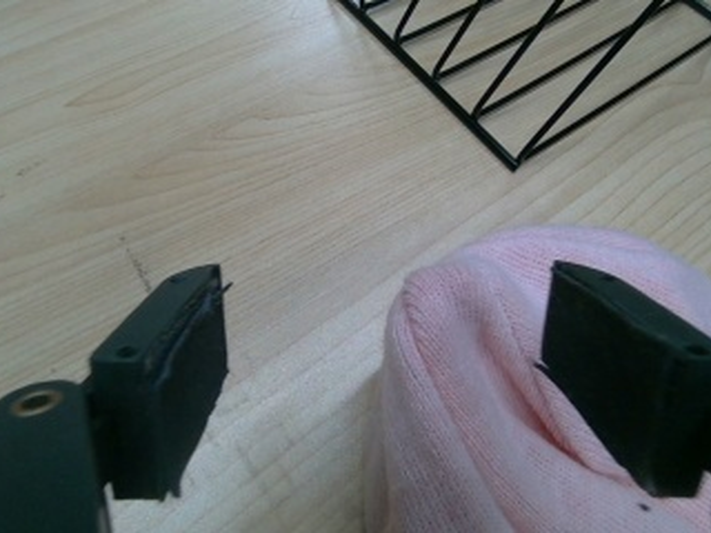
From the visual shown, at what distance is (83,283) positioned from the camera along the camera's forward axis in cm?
18.8

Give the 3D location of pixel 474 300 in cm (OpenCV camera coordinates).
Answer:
(3.1, 0.9, 13.0)

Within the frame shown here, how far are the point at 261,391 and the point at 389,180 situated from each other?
111 mm

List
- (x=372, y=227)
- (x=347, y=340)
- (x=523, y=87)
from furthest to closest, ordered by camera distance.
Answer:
(x=523, y=87) → (x=372, y=227) → (x=347, y=340)

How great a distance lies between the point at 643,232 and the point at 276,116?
18.1 centimetres

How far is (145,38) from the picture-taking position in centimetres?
24.7

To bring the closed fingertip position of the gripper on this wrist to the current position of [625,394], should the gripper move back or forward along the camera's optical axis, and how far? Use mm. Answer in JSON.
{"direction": "back", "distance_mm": 36}

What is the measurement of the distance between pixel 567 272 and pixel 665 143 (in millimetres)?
209

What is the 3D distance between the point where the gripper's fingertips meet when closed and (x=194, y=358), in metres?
0.046

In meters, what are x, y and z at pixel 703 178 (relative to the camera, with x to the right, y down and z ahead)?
(0.173, -0.044, 0.246)

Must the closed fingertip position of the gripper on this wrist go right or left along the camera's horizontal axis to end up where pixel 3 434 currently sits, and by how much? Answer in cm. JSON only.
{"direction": "left", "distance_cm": 4.8}

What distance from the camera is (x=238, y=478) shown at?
0.165m

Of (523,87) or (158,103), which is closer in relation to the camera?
(158,103)

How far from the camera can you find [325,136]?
232mm

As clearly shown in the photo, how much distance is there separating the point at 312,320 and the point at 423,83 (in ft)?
0.468

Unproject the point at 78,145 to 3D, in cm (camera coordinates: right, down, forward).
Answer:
(-12.7, -5.5, 21.5)

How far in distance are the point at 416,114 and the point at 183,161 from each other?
0.381 feet

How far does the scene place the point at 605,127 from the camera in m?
0.254

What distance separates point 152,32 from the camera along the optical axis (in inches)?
9.82

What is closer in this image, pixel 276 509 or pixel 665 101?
pixel 276 509

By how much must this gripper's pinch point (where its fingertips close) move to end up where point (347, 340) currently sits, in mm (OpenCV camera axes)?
(-8, 22, 77)

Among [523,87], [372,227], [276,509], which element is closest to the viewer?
[276,509]

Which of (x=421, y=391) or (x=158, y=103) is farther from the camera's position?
(x=158, y=103)

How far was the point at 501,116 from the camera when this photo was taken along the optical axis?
0.250 meters

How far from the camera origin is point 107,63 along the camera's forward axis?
23.7 cm

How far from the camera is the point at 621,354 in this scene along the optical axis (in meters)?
0.079

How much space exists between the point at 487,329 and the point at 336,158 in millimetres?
126
